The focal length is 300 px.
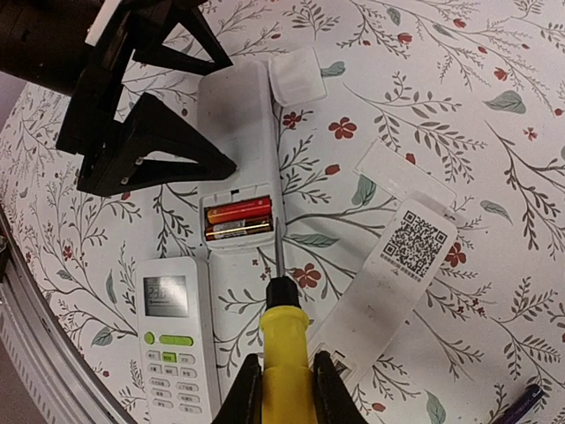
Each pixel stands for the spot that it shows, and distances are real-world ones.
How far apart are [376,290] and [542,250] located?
0.113 metres

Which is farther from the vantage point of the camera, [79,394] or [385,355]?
[79,394]

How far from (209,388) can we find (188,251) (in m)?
0.093

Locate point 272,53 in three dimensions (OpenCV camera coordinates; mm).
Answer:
(-9, -125, 218)

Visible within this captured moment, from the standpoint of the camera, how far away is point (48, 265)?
0.247m

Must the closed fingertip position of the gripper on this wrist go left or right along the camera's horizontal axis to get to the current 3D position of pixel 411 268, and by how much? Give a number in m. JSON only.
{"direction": "right", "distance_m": 0.063}

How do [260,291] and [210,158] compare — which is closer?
[210,158]

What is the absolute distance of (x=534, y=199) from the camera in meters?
0.143

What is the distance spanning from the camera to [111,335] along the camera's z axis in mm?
206

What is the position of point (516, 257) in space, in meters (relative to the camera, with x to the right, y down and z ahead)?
(0.138, 0.028, 0.141)

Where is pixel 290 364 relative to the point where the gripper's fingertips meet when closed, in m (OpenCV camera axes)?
(0.001, -0.005, -0.009)

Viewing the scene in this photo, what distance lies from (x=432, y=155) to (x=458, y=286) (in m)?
0.080

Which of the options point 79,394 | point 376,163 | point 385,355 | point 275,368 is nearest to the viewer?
point 275,368

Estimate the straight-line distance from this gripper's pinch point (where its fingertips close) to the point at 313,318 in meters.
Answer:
0.077

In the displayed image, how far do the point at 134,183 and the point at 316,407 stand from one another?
0.457ft

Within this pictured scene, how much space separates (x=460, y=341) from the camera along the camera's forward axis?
0.141 metres

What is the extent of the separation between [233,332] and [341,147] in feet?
0.447

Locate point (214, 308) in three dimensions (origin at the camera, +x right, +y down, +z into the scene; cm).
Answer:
(-4.6, 6.4, 18.7)

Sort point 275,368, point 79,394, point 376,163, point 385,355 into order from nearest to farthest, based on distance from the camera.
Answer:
1. point 275,368
2. point 385,355
3. point 376,163
4. point 79,394

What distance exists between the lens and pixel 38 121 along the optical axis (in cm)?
31.8

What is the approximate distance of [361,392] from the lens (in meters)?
0.151

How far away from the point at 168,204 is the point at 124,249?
2.16 inches

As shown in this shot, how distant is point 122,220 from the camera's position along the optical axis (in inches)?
8.85

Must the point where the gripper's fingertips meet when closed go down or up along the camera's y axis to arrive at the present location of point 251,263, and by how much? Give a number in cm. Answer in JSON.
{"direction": "up", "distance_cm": 1.9}

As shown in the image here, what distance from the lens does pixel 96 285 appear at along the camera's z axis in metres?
0.220

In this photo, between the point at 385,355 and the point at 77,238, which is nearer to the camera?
the point at 385,355

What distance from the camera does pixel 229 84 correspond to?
0.204 metres
